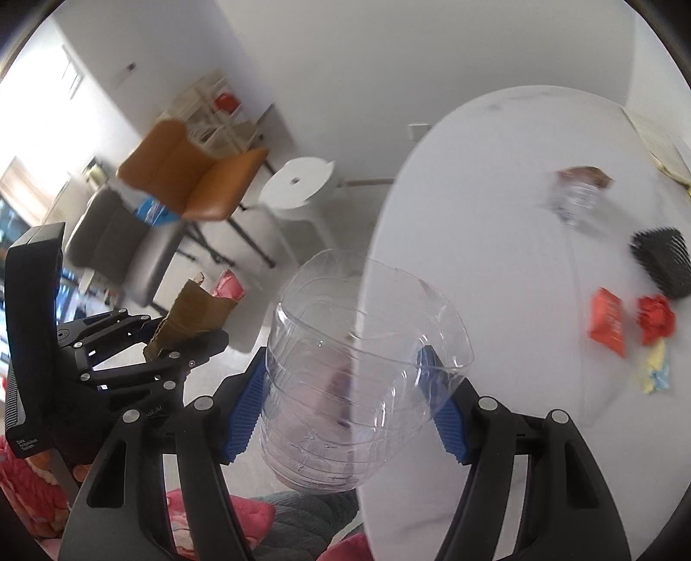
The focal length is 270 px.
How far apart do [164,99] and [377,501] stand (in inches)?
92.30

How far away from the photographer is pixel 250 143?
78.66 inches

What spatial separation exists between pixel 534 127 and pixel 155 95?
2199 mm

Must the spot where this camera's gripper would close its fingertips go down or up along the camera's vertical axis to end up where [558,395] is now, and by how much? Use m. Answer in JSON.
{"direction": "down", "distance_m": 0.074}

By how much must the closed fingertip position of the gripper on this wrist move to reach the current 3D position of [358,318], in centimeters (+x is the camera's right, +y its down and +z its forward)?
(0.6, -1.8, 1.0)

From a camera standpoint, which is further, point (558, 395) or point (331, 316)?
point (558, 395)

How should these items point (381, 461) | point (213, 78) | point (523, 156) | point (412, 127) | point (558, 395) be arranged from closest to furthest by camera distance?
point (381, 461) < point (558, 395) < point (523, 156) < point (412, 127) < point (213, 78)

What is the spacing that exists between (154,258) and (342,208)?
1.010 metres

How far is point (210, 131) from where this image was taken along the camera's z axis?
1.577 metres

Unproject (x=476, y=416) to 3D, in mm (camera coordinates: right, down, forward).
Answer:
(42, 43, 70)

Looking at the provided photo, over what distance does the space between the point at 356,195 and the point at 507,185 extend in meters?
1.181

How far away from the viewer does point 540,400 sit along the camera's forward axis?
7.32 inches

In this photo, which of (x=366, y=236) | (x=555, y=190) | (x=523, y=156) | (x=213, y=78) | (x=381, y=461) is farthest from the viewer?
(x=213, y=78)

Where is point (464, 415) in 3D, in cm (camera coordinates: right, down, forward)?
(3.9, 4.3, 7.2)

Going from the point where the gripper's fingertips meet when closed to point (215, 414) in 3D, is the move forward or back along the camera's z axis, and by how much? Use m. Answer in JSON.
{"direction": "back", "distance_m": 0.059}

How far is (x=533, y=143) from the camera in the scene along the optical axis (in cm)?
32.2

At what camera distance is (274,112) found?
7.951 ft

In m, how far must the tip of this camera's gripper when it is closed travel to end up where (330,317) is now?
0.025

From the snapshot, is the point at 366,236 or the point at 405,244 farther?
the point at 366,236

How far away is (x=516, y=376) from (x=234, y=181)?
1208 millimetres

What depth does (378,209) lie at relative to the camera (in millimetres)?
1327

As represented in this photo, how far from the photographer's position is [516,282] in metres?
0.245

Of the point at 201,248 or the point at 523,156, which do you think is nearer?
the point at 523,156

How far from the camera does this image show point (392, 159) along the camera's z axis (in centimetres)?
124.1

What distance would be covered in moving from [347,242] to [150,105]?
1747 mm

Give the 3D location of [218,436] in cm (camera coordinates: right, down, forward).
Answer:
(-3.8, 4.6, 6.4)

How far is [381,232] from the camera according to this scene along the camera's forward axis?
1.061ft
